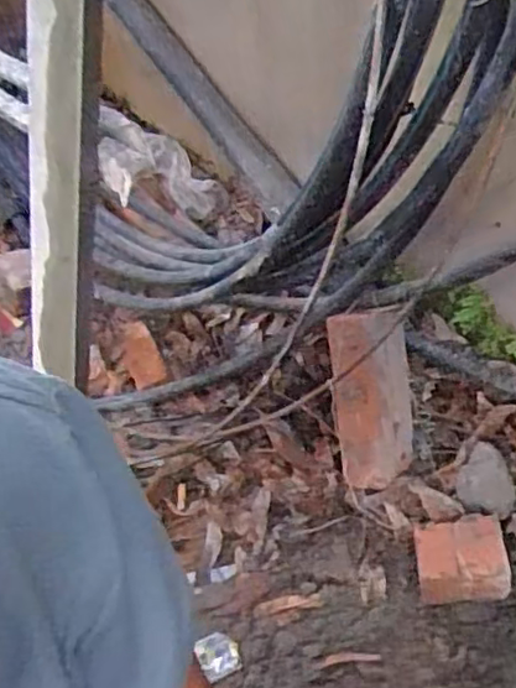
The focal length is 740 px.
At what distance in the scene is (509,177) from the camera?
803mm

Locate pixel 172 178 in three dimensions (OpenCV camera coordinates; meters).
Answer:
(-0.146, -0.285, 1.280)

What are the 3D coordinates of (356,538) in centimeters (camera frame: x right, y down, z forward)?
(11.4, 22.3, 84.3)

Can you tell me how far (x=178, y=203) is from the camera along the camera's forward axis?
128.0 cm

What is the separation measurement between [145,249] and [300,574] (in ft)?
1.70

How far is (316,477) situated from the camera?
90.0 centimetres

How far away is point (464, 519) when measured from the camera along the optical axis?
2.676ft

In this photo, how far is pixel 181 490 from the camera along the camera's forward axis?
0.95m

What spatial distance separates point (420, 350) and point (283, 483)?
25.7 centimetres

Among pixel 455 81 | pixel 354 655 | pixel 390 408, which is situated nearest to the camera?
pixel 455 81

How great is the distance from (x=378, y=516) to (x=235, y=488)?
188 millimetres

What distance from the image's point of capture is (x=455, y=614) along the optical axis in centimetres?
79.7

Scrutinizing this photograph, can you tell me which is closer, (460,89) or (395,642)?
(460,89)

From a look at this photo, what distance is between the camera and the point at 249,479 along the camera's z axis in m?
0.94

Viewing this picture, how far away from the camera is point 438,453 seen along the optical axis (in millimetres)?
933

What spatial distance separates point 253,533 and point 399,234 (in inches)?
15.67

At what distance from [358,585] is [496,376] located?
333 millimetres

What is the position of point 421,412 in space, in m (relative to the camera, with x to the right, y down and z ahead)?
(0.218, 0.091, 0.973)

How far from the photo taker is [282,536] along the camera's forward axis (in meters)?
0.86

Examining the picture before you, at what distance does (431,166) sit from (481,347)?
44.7 cm

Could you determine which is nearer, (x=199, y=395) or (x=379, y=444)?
(x=379, y=444)

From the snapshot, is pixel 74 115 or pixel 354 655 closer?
pixel 74 115

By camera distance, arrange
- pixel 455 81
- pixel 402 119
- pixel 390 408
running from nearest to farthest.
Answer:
pixel 455 81 < pixel 402 119 < pixel 390 408
